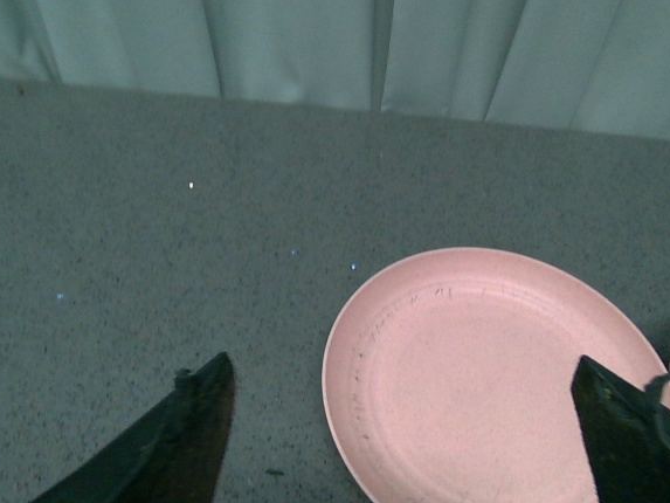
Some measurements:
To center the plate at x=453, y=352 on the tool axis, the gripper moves 2.4 inches right and 5.5 inches down.
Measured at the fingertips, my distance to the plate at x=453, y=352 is 9.5 inches.
